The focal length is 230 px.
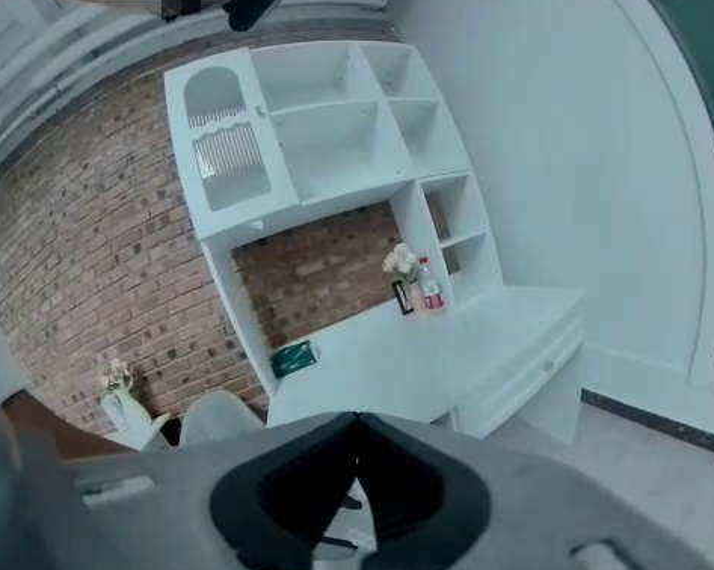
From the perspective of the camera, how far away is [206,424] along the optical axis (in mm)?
725

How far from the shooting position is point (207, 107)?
0.547 m

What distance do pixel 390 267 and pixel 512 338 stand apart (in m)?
0.509

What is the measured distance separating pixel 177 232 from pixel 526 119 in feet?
5.207

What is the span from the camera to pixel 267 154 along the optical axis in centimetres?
60.8

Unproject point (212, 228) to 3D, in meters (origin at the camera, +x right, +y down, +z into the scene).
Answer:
(-0.405, -0.161, 0.570)

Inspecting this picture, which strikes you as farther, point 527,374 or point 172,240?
point 172,240

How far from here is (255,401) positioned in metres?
0.922

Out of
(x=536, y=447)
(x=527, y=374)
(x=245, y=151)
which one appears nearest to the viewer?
(x=527, y=374)

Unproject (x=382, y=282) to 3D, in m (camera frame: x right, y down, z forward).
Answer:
(0.123, -0.011, 1.084)

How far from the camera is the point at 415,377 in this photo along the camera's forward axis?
525mm

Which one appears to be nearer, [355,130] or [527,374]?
[527,374]

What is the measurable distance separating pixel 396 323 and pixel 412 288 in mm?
166

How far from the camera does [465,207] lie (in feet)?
3.058

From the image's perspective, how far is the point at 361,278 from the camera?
1.052m

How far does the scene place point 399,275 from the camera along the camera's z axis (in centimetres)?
91.3

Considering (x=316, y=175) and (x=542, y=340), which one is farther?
(x=316, y=175)

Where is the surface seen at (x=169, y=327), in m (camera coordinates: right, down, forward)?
(-0.802, 0.178, 0.807)

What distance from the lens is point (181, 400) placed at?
81.7cm

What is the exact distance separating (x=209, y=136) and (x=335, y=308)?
0.810 m

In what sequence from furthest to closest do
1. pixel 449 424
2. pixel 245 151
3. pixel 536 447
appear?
pixel 536 447 → pixel 245 151 → pixel 449 424

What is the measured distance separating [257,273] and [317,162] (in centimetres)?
53.7

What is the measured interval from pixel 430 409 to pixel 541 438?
3.278 ft
